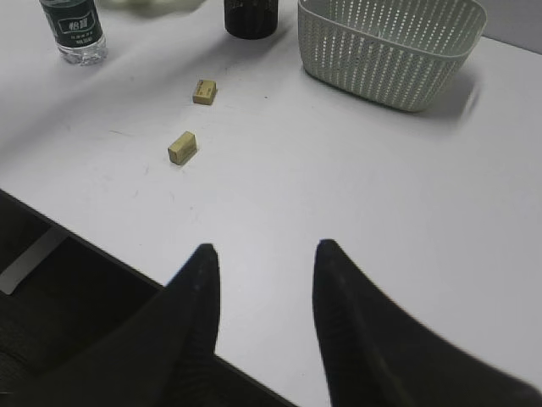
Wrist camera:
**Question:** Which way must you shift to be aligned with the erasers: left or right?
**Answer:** Left

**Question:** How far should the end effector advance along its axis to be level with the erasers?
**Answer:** About 12.4in

